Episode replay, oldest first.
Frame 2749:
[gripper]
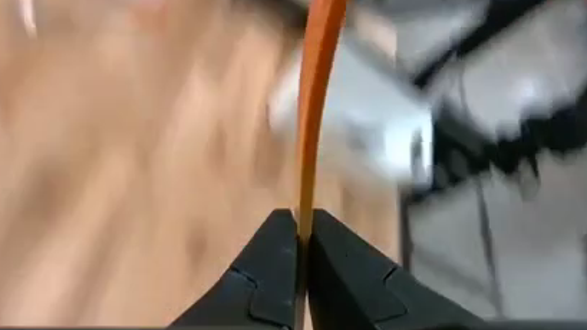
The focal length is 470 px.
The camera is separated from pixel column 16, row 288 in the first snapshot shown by 0.305 meters.
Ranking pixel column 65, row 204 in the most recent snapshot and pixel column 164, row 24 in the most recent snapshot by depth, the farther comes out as pixel column 164, row 24 in the most recent snapshot.
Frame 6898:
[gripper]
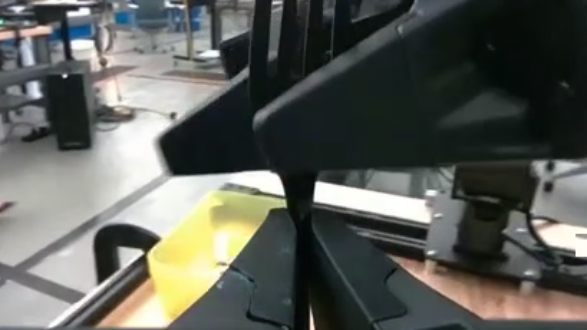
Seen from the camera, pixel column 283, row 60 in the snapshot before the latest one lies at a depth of 0.625 meters.
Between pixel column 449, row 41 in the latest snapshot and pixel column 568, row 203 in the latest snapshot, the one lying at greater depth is pixel column 568, row 203 in the latest snapshot.
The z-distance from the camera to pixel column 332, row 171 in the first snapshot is 0.577 meters.
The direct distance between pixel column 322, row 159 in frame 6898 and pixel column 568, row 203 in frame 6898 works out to 2.995 meters.
